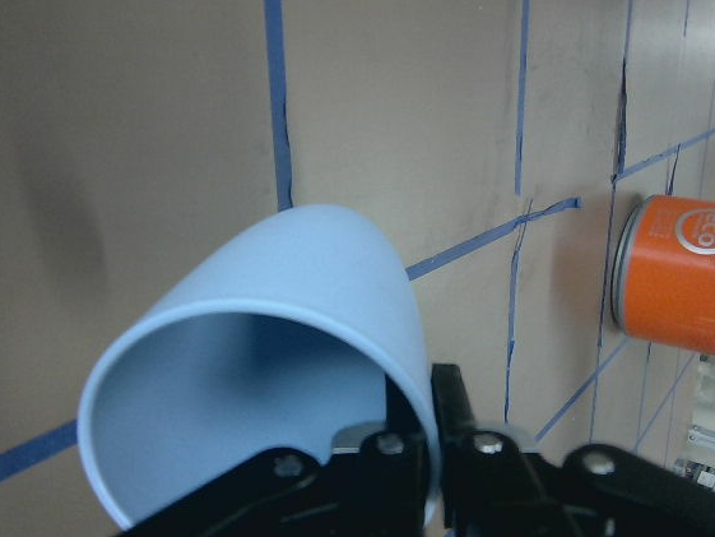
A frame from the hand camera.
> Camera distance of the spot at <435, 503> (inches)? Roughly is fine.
Roughly 5in.
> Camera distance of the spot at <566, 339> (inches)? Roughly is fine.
Roughly 24in.
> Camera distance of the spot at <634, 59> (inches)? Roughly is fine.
Roughly 24in.
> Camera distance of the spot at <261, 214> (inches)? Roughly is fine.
Roughly 11in.
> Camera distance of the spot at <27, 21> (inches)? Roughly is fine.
Roughly 7in.
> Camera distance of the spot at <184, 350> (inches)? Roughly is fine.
Roughly 7in.
